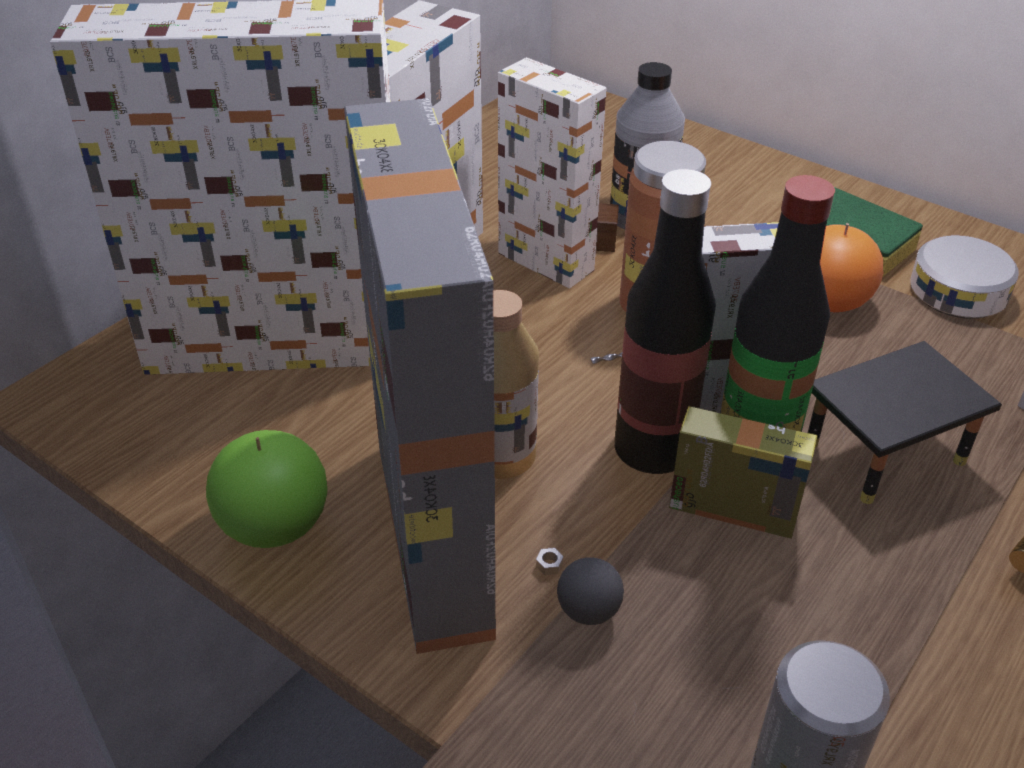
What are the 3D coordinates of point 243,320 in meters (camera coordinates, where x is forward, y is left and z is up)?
(0.873, 0.212, 0.050)

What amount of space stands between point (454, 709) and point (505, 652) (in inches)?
2.03

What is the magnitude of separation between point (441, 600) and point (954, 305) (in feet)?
1.795

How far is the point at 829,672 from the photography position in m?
0.533

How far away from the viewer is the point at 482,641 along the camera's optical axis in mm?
706

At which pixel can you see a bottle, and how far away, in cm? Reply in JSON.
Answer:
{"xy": [666, 330], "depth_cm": 73.3}

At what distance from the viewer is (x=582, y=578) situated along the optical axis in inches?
27.26

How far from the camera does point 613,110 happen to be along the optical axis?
1.253m

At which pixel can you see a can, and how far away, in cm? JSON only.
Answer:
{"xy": [964, 276], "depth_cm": 94.9}

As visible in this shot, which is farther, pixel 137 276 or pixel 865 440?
pixel 137 276

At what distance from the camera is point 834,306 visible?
94.0cm

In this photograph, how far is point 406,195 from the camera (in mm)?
578

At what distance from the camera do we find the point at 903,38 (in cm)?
105.4

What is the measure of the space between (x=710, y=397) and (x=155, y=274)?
0.434 meters

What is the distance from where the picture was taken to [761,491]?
0.752m

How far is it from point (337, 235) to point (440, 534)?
29.2 centimetres

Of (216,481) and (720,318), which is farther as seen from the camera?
(720,318)

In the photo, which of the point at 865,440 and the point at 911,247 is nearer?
the point at 865,440

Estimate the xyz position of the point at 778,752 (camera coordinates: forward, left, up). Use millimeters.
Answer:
(545, -131, -182)
